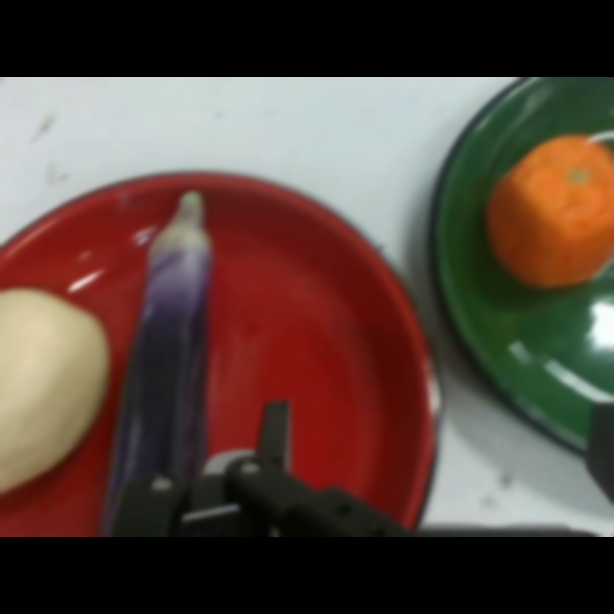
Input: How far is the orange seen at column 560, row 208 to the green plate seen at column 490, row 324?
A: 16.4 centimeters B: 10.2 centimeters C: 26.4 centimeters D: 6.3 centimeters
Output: D: 6.3 centimeters
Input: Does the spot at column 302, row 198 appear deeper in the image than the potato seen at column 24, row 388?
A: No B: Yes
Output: B: Yes
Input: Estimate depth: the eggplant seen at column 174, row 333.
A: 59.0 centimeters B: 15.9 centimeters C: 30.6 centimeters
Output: C: 30.6 centimeters
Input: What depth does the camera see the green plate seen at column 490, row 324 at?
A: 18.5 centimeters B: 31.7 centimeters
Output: B: 31.7 centimeters
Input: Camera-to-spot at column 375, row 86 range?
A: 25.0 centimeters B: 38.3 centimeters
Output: B: 38.3 centimeters
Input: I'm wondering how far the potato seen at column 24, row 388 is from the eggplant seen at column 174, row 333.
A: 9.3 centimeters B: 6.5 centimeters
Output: B: 6.5 centimeters
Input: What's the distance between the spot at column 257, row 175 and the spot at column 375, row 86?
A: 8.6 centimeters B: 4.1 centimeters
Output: A: 8.6 centimeters
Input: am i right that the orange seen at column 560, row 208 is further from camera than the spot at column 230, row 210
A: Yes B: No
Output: B: No
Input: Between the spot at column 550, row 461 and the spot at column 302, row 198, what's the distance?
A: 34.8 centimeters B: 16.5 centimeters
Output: B: 16.5 centimeters
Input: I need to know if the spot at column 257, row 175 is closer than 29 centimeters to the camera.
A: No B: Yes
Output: A: No
